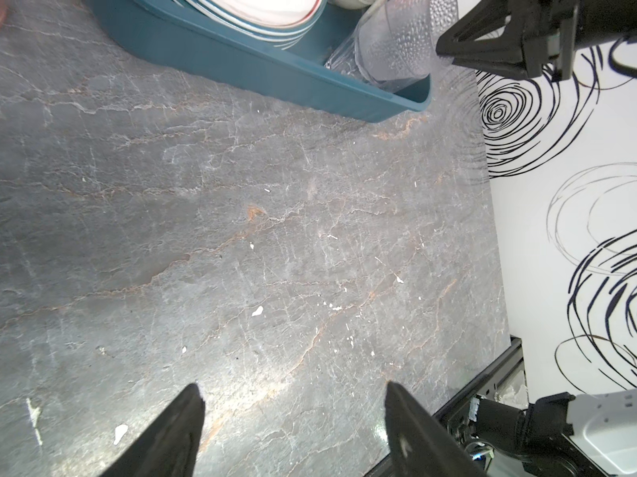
Q1. From where this photo was taken, how far away is pixel 47,28?
A1. 15.4cm from the camera.

Q2. What's the camera's distance to pixel 174,412?
A2. Pixel 174,412 sits about 7.3cm away.

Q3. Which is farther away in this picture, pixel 170,320 or pixel 457,138?
A3. Probably pixel 457,138.

Q4. How far back from the lens is pixel 4,353?
A4. It's roughly 12.7cm from the lens.

Q5. Could you estimate how far pixel 75,86 is from the camera?
A5. I'd estimate 16.1cm.

Q6. Guess how far pixel 122,243 is from the lens.
A6. 16.9cm.

Q7. I want to know how far pixel 457,138 is from pixel 122,243.
A7. About 60.2cm.

